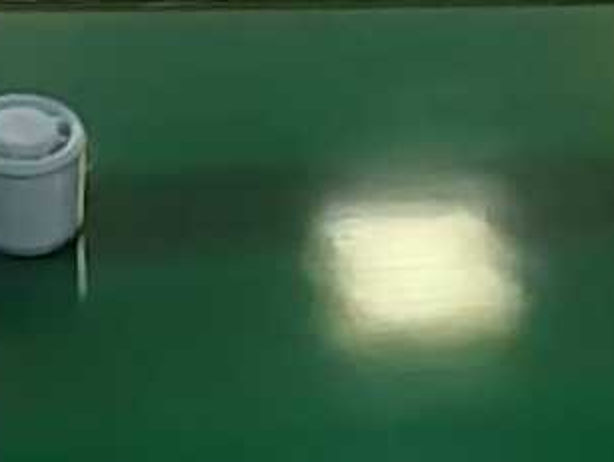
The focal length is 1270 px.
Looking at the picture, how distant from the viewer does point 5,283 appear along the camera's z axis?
65.8 centimetres

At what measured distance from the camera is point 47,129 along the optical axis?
1.967 feet

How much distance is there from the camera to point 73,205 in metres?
0.621

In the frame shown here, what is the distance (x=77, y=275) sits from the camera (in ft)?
2.165
